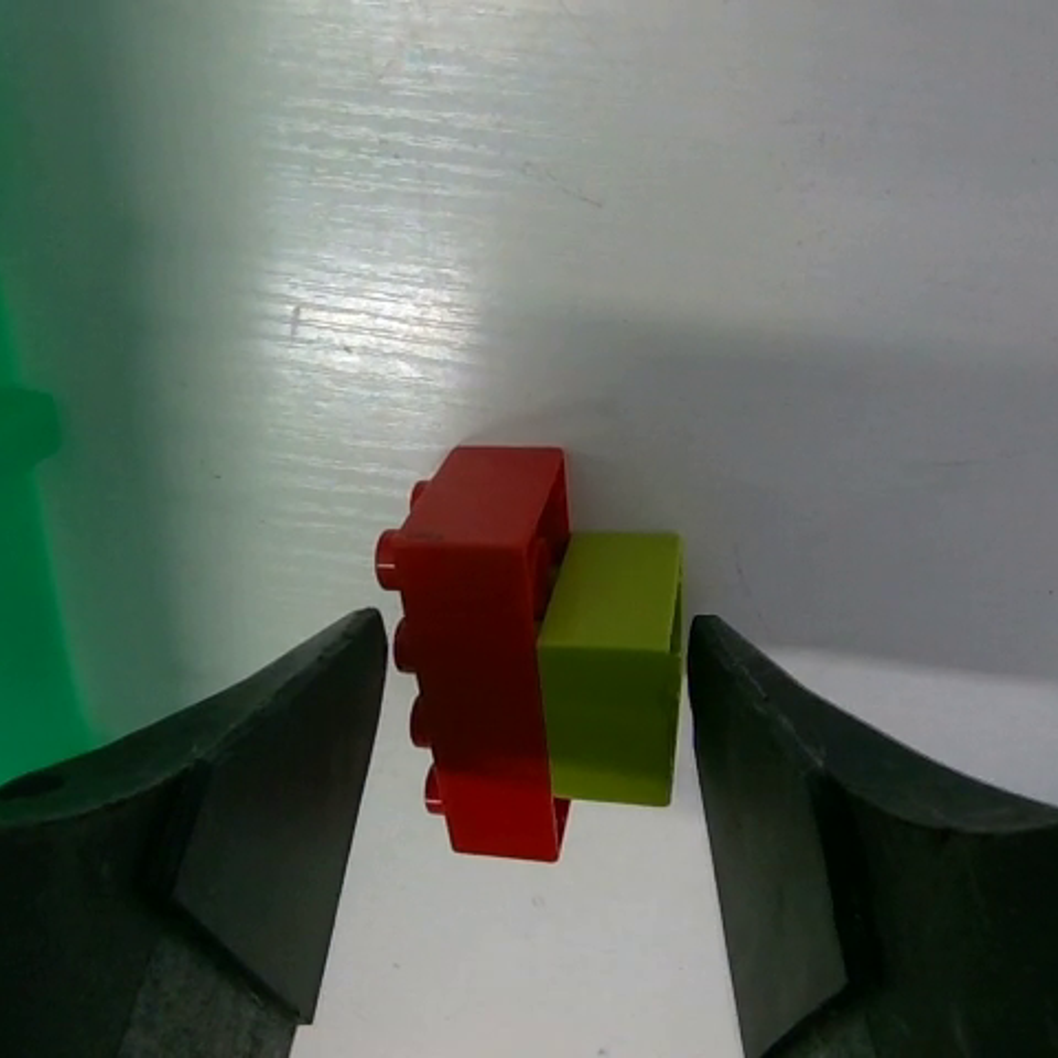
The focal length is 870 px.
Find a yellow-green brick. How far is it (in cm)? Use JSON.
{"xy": [613, 695], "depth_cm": 12.4}
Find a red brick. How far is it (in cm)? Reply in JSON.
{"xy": [483, 673], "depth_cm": 12.4}
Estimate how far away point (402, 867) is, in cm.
20.4
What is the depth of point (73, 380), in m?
0.150
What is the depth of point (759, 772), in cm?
9.3
